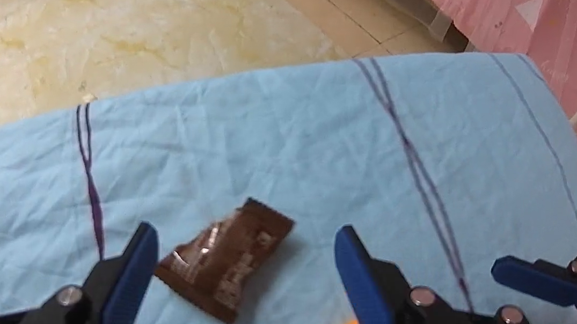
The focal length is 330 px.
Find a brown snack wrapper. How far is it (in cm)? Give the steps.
Pixel: (209, 270)
Opposite edges: (190, 302), (254, 199)
Size in pixels = sqrt((254 - 190)^2 + (302 - 199)^2) = 121 px
Real size: about 5.9 cm
Distance from the camera = focal length * real size / size in pixels = 330 * 5.9 / 121 = 16.1 cm
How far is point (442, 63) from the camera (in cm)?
24.1
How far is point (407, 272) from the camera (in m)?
0.16
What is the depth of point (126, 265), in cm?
9.0
